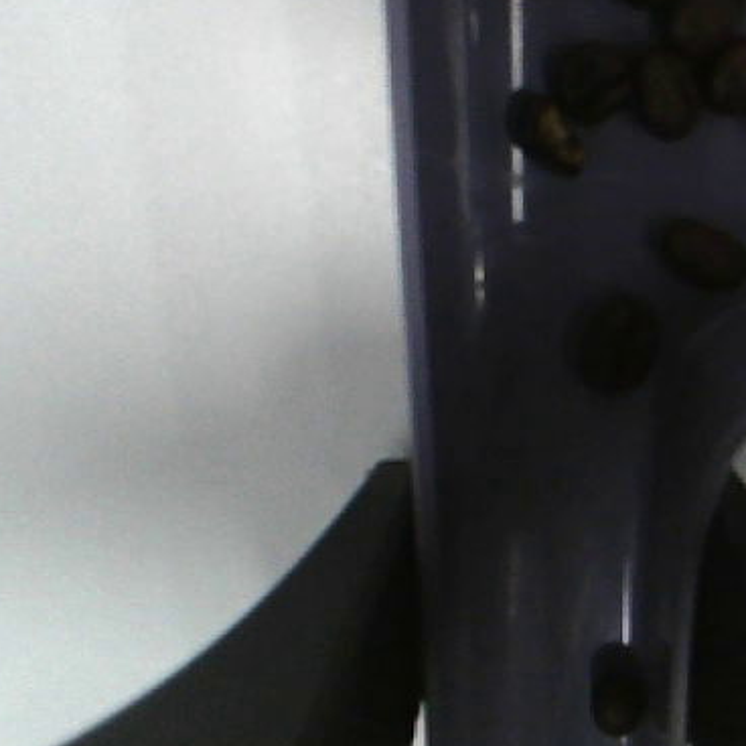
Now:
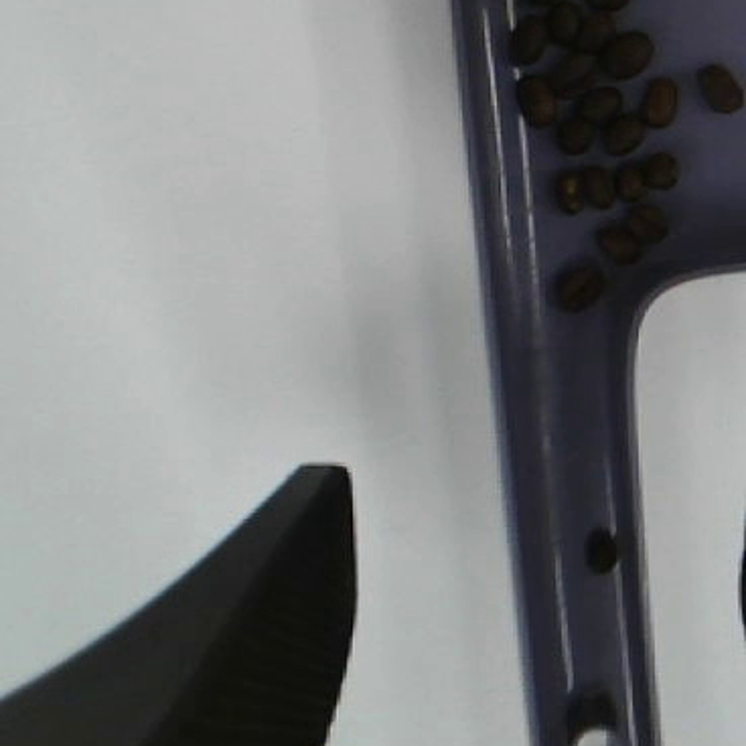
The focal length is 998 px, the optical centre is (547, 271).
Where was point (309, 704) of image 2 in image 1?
on the gripper
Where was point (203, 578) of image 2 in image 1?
on the gripper
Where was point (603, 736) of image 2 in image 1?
out of view
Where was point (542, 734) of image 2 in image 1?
out of view
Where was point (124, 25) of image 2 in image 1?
out of view
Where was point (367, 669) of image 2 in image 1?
out of view
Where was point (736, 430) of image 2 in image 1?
out of view
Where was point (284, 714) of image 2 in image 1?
on the gripper
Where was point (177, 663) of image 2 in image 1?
on the gripper
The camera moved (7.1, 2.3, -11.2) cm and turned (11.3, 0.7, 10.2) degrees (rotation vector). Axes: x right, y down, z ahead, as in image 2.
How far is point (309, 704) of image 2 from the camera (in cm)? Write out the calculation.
Same point in image 1: it moves with the camera, so can't triangulate
Depth by eye ≈ 10.1 cm
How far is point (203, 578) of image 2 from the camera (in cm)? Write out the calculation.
Same point in image 1: it moves with the camera, so can't triangulate
Depth by eye ≈ 8.9 cm
